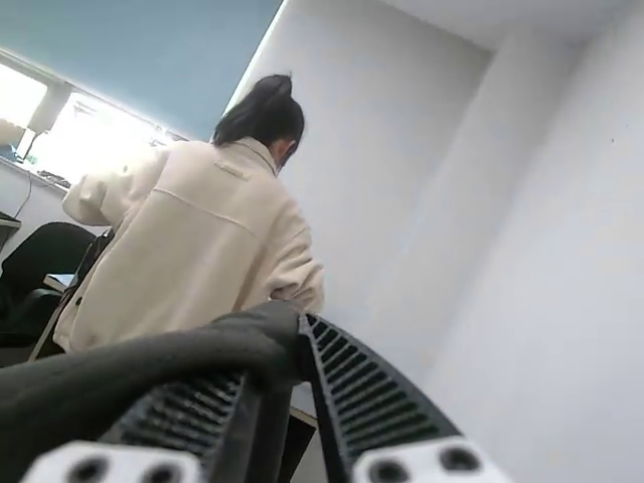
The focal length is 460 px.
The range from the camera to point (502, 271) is 4.1 feet.
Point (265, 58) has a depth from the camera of 5.2 feet.
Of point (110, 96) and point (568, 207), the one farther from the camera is point (110, 96).
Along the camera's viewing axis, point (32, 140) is 5.4 feet out.
